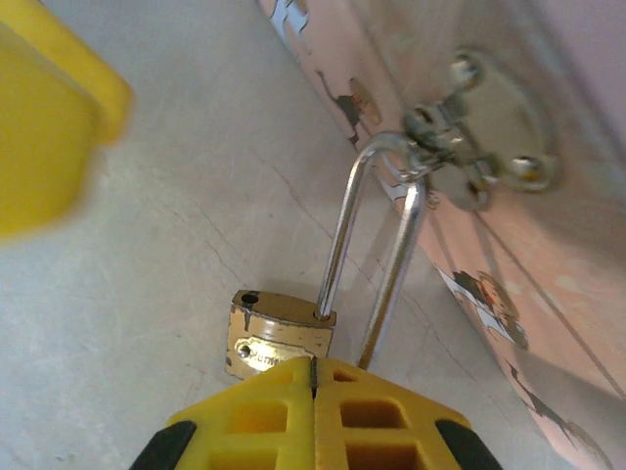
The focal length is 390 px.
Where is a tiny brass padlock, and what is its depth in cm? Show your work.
Position in the image: (275, 328)
Opposite edges: (229, 332), (329, 341)
Span in pixels = √((329 − 229)² + (341 − 332)²) = 100 px
Actual span ≈ 2.9 cm
Depth = focal length × actual span / span in pixels = 390 × 2.9 / 100 = 11.3 cm
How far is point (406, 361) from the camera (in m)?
0.129
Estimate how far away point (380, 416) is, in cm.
7.2
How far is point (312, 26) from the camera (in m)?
0.096
